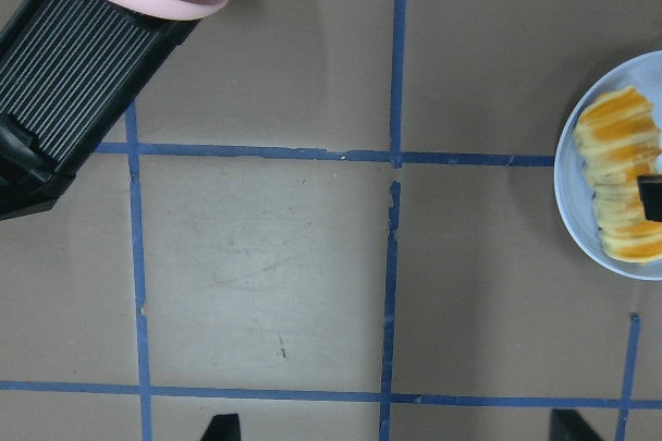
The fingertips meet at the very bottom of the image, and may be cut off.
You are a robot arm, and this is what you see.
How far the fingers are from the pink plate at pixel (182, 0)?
29.4cm
